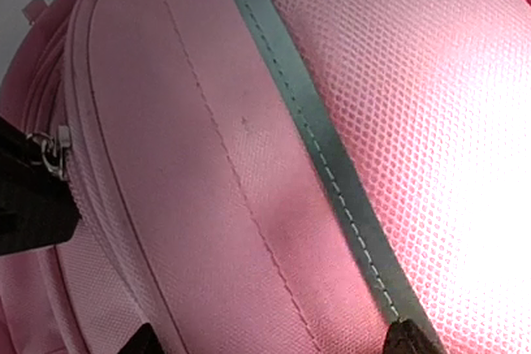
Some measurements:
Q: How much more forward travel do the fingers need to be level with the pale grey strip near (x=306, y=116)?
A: approximately 1.8 inches
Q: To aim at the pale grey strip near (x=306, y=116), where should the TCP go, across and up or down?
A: right 0.2 inches; up 1.3 inches
